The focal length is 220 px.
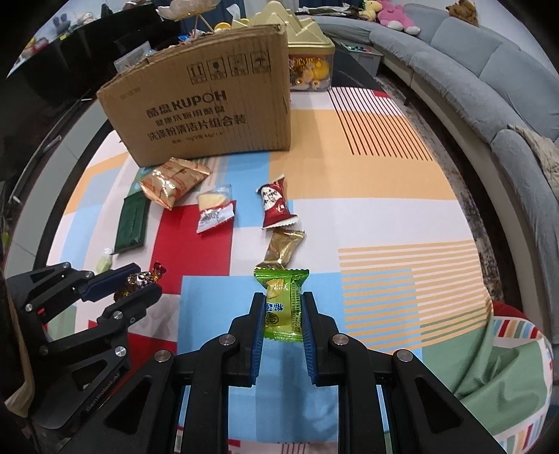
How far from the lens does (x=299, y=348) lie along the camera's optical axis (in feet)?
0.53

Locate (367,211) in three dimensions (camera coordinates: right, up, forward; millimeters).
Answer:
(88, 30, 213)

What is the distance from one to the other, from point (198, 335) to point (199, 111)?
0.757 feet

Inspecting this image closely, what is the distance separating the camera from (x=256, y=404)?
14.0 centimetres

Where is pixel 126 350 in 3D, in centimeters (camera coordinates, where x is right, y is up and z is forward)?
(-8.9, -6.2, 8.7)

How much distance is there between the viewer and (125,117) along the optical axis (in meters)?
0.18

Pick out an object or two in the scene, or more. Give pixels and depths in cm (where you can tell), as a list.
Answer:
- grey sofa (489, 70)
- gold-lidded container (307, 66): 29.0 cm
- cardboard box (210, 108): 19.4 cm

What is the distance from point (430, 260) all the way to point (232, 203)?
216mm

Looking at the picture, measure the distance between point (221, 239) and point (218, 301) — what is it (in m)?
0.06

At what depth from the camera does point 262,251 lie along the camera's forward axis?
0.20 meters

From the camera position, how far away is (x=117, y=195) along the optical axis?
261 millimetres

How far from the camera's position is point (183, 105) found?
18.5cm

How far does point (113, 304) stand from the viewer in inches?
4.18

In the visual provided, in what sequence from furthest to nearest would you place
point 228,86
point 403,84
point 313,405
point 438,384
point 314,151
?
1. point 403,84
2. point 314,151
3. point 228,86
4. point 313,405
5. point 438,384

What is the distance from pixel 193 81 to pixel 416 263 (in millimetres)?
290

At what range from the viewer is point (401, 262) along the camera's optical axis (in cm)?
18.6

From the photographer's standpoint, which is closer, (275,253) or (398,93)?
(275,253)

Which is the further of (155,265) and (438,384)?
(155,265)
